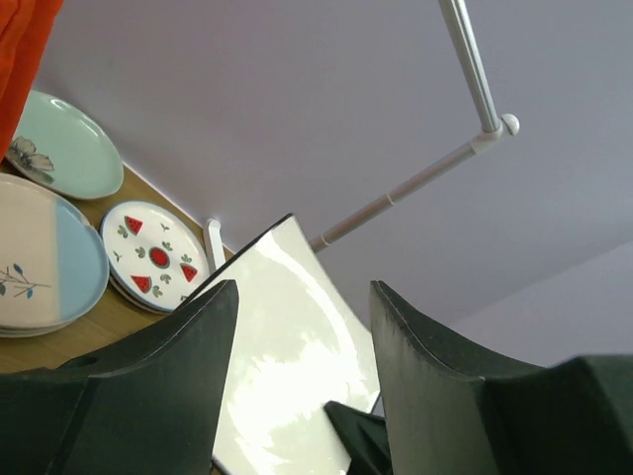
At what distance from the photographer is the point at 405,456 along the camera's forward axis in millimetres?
91

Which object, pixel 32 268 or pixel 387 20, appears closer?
pixel 32 268

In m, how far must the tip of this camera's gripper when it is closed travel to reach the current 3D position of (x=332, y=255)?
0.750

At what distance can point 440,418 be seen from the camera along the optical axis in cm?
6.4

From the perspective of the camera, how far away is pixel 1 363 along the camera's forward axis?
401mm

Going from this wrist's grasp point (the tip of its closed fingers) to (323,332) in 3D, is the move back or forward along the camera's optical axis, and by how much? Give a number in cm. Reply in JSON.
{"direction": "forward", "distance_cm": 23.7}

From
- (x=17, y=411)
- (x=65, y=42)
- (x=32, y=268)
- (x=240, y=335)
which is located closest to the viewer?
(x=17, y=411)

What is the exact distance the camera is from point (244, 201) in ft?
2.606

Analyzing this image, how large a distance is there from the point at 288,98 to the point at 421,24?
0.796ft

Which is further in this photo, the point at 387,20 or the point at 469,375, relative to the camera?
the point at 387,20

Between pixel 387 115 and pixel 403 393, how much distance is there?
66.5cm

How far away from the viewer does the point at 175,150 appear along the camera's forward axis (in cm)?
71.6

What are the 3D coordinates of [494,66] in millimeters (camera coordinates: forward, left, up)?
(645, -294, 295)

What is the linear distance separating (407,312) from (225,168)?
2.260 feet

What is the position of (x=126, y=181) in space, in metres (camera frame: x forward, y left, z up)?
(0.693, 0.348, 0.109)

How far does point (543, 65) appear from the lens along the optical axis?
2.124 ft

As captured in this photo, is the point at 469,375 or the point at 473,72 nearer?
the point at 469,375

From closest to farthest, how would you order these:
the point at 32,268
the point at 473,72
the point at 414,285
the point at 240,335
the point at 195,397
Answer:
the point at 195,397 < the point at 240,335 < the point at 473,72 < the point at 32,268 < the point at 414,285

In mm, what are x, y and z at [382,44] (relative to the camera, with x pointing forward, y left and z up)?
(618, -101, 318)

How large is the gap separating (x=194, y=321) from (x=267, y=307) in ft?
0.810

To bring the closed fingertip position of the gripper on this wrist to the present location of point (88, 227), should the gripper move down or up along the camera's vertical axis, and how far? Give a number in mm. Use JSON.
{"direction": "up", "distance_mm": 40}

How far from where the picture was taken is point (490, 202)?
0.826 m

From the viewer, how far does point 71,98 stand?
644 millimetres

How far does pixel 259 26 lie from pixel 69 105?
34.3 cm

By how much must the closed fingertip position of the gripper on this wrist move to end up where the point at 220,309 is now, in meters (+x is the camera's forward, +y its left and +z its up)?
(-0.026, 0.025, -0.003)

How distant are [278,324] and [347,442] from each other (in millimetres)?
129

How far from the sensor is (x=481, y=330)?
40.24 inches
